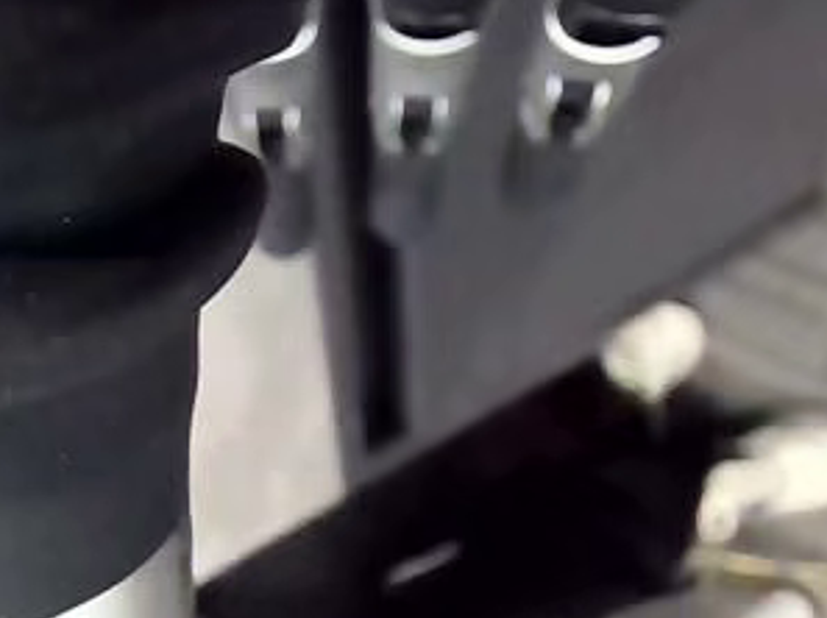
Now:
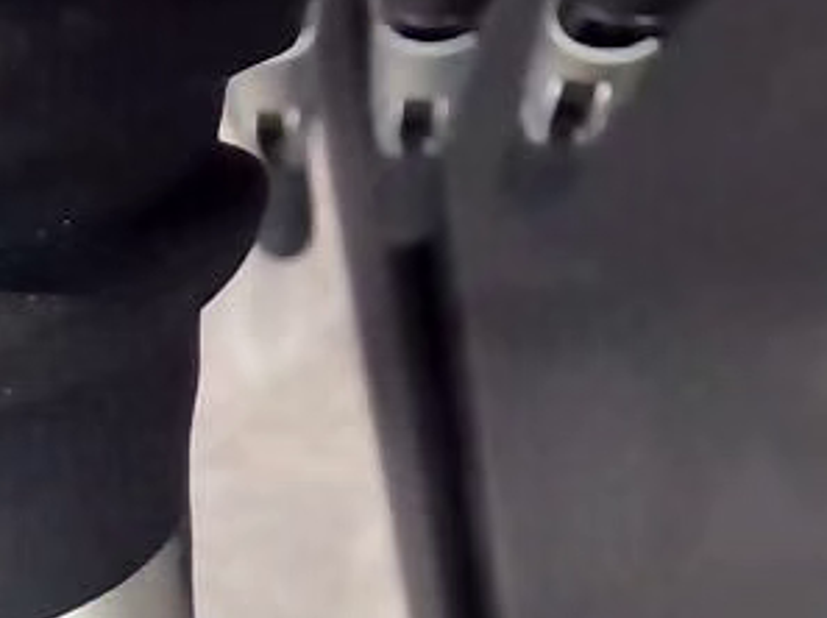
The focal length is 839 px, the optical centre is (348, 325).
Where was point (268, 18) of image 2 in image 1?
on the gripper
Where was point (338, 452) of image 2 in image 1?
out of view
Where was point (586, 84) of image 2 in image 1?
on the gripper
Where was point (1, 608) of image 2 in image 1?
on the gripper
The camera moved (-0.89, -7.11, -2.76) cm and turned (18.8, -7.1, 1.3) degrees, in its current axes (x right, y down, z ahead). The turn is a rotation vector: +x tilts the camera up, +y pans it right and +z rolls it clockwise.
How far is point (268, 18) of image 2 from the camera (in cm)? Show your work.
In image 1: it moves with the camera, so can't triangulate
Depth ≈ 6.0 cm
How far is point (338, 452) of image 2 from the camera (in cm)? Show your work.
In image 1: out of view, so can't triangulate
Depth ≈ 28.7 cm
